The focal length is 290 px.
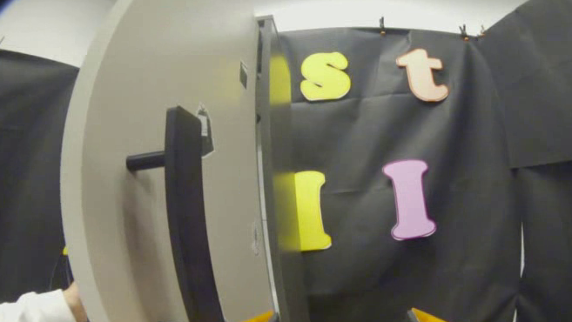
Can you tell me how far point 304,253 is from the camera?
91.4 cm

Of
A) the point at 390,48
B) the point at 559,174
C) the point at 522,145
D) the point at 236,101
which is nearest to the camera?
the point at 236,101

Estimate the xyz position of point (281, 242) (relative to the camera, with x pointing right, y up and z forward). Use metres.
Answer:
(-0.010, -0.156, 0.458)

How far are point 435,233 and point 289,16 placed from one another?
1274 millimetres

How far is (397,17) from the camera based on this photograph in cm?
111.2

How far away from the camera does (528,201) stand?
695 mm

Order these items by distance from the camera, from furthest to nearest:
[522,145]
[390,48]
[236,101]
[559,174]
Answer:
[390,48] → [522,145] → [559,174] → [236,101]

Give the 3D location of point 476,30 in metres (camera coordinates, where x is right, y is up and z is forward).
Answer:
(0.841, 0.776, 0.975)

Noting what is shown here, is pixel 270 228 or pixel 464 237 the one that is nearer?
pixel 270 228

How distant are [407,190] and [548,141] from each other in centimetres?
54.8

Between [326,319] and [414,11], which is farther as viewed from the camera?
[414,11]

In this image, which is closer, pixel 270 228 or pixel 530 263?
pixel 270 228

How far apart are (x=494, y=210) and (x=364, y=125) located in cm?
60.4

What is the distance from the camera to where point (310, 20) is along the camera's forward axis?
1183 millimetres

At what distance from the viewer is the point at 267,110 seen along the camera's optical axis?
480 mm

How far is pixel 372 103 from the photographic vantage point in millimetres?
1008

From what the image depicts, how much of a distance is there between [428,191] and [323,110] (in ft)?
1.681

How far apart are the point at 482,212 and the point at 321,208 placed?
589 millimetres

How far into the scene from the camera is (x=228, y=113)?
0.370m

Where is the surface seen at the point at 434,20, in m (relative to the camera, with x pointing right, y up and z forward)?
(0.652, 0.825, 1.063)

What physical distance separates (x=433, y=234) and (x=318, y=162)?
505 mm

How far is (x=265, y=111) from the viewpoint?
480mm

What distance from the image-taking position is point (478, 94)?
0.888 metres
